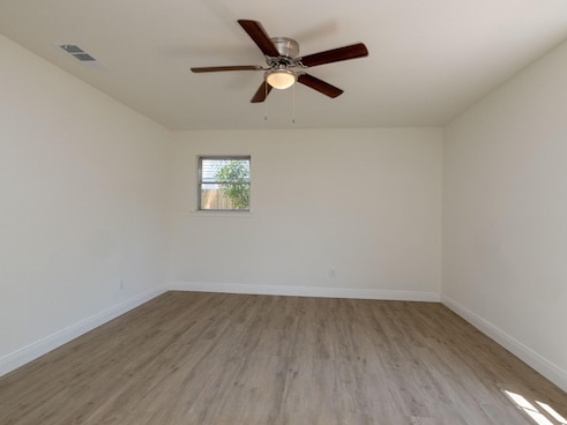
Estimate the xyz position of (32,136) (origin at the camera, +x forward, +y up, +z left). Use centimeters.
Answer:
(239, 61, 204)

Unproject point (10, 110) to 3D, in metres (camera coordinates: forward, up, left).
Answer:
(2.22, 0.76, 2.05)

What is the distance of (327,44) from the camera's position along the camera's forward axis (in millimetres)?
2173

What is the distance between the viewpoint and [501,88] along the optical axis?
2811 millimetres

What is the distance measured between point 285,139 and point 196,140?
4.63 ft

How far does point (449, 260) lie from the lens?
3.85 metres

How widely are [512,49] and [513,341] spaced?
241 centimetres

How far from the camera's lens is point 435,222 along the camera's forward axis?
4.16 meters

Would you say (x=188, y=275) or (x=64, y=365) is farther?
(x=188, y=275)

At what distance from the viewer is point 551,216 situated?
7.11 ft

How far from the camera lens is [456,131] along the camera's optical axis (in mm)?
3761

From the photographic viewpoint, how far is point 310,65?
6.56ft

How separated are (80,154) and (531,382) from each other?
432cm

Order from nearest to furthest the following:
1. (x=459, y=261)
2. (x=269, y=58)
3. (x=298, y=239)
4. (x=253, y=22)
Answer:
1. (x=253, y=22)
2. (x=269, y=58)
3. (x=459, y=261)
4. (x=298, y=239)

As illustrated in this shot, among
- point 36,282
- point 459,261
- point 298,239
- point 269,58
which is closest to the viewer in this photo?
point 269,58

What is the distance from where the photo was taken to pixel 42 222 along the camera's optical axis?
8.12ft

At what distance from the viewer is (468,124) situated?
11.3 ft

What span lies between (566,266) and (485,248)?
1025mm

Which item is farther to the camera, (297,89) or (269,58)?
(297,89)

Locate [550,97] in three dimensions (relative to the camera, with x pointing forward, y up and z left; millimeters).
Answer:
(2215, 869, -2029)

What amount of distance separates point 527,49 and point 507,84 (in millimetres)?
597

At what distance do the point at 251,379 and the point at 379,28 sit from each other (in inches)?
103

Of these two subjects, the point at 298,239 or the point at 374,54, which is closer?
the point at 374,54
